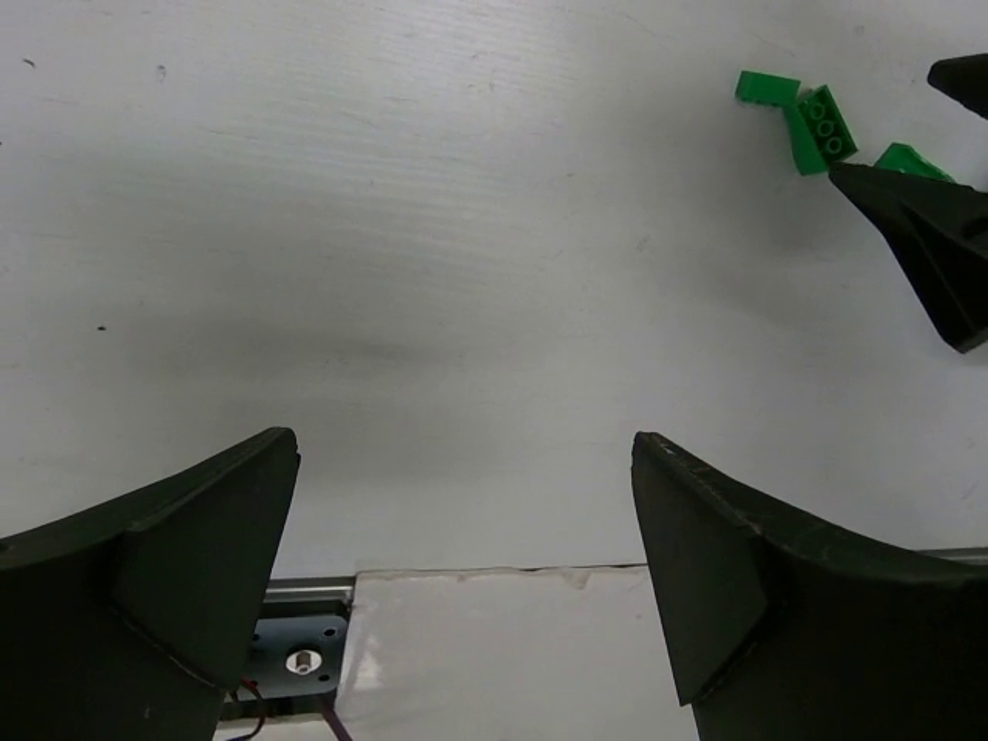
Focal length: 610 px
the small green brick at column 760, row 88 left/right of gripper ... right
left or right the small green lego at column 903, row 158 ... right
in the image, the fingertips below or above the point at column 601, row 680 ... above
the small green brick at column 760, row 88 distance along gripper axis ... 0.165 metres
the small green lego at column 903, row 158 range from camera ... 0.278 metres
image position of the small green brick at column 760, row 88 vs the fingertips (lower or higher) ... higher
